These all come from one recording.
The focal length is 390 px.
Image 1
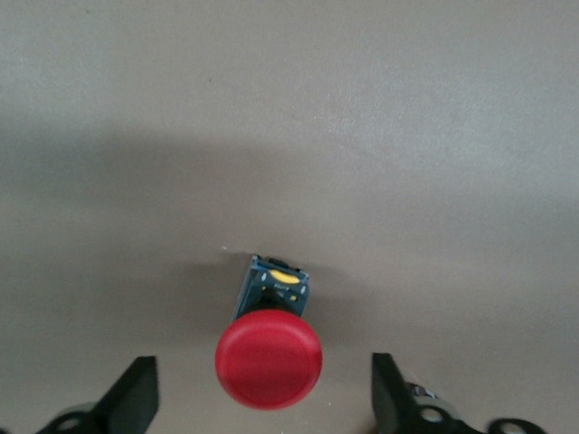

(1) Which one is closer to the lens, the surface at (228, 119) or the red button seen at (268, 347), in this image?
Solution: the red button seen at (268, 347)
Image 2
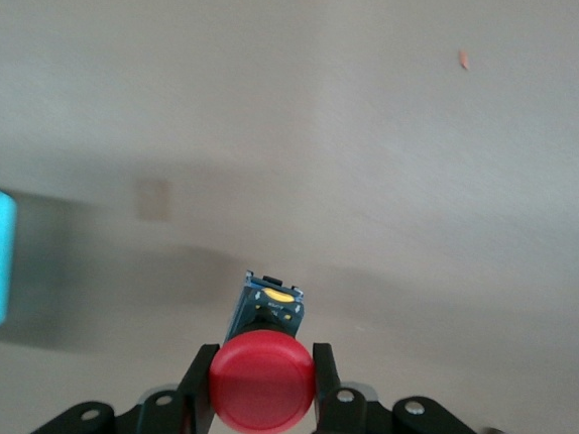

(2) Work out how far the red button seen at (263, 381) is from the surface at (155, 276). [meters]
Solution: about 0.168 m
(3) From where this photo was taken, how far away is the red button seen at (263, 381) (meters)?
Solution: about 0.133 m
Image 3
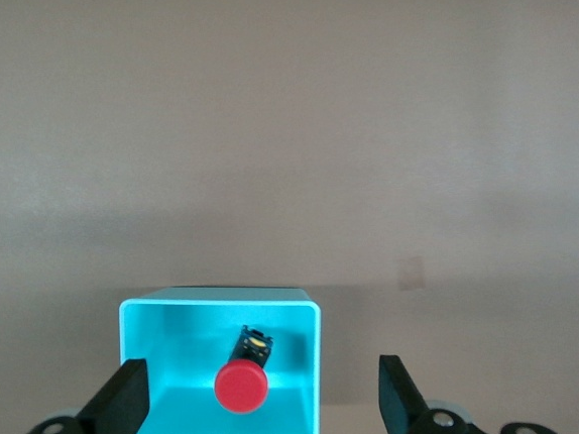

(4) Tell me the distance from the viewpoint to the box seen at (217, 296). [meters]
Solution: about 0.296 m
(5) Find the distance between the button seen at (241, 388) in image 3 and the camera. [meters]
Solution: about 0.270 m
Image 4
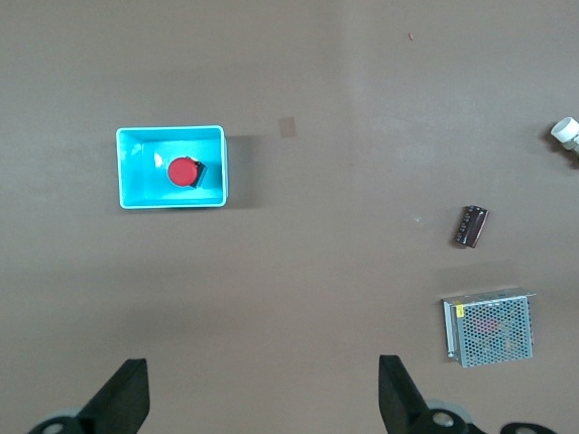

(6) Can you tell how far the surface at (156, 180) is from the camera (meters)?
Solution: about 0.595 m
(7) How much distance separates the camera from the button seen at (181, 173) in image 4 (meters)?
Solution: about 0.517 m
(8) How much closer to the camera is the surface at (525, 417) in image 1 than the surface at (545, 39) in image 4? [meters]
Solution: 0.350 m
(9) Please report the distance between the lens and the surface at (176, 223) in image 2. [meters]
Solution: about 0.272 m
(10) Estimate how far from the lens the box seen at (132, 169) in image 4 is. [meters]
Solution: about 0.557 m
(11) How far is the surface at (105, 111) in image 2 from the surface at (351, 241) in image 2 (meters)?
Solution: about 0.190 m
